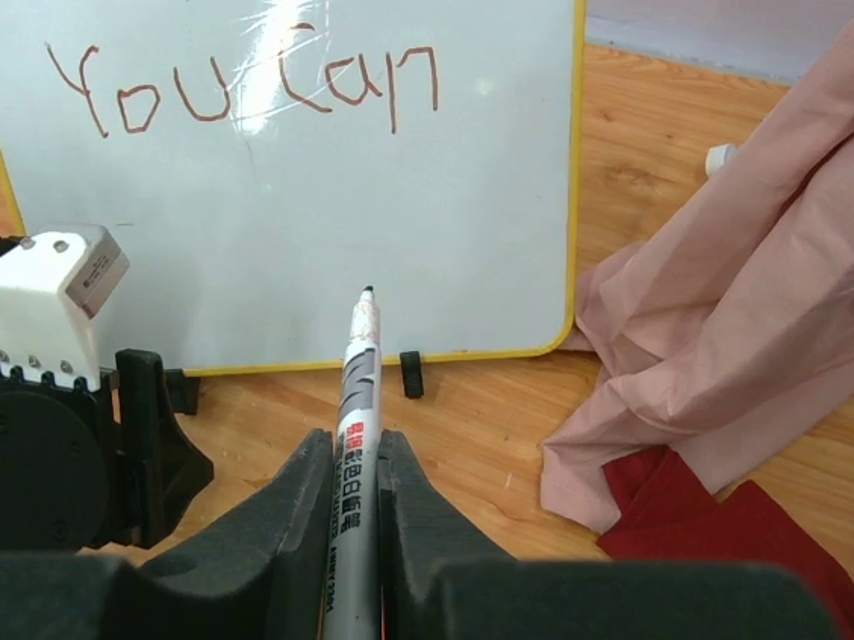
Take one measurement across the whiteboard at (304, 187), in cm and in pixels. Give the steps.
Actual size ≈ 34.4 cm
Opposite edges: (8, 187), (576, 187)
Apparent size = 576 - 8 = 568 px
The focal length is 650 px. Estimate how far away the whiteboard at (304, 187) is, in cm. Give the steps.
Distance from the camera = focal length × actual size / apparent size = 650 × 34.4 / 568 = 39.4 cm
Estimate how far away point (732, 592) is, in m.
0.033
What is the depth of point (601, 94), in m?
0.577
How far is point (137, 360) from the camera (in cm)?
30.0
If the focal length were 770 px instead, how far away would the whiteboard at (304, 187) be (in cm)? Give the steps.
Distance from the camera = focal length × actual size / apparent size = 770 × 34.4 / 568 = 46.6 cm
